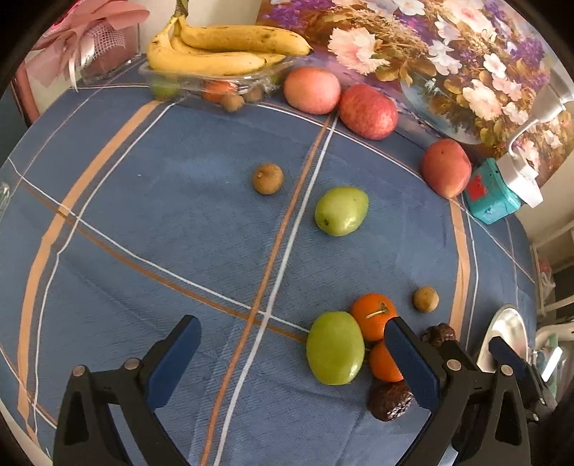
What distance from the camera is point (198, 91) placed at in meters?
0.191

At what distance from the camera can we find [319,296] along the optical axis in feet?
0.543

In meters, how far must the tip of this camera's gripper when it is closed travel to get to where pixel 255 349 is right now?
0.043

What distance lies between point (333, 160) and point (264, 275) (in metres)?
0.141

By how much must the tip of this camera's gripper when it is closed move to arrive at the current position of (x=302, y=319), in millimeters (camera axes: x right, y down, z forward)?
(9, 15, 26)

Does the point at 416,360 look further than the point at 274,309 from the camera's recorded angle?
No

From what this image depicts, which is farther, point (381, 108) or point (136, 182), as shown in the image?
point (381, 108)

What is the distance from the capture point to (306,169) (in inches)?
7.97

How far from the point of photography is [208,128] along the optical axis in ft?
0.652

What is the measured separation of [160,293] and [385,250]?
0.632ft

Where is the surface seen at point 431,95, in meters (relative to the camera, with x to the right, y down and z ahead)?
(0.203, -0.225, 0.207)

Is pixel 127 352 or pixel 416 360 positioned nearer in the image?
pixel 416 360

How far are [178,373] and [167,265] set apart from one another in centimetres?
9.5

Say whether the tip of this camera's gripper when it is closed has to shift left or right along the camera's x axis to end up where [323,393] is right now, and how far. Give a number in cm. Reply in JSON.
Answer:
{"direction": "right", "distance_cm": 2.5}

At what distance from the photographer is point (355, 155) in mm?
226

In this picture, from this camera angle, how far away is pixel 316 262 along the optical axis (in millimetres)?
174

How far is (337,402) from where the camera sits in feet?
0.456

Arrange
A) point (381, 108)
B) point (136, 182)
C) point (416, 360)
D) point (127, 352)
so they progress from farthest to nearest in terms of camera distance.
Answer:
point (381, 108), point (136, 182), point (127, 352), point (416, 360)

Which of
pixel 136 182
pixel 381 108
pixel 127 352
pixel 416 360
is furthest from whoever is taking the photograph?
pixel 381 108

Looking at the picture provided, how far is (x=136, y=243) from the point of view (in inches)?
5.72

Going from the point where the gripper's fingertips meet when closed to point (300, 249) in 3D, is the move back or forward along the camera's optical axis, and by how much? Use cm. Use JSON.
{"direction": "forward", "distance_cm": 4.4}

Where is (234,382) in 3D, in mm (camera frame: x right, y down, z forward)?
(-39, 91, 130)

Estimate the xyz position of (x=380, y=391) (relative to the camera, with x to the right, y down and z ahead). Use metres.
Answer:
(0.069, 0.107, 0.134)

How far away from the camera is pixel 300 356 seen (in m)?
0.147

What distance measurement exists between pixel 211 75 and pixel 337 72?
0.581ft

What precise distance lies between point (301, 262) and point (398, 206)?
0.418ft

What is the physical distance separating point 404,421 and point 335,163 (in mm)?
269
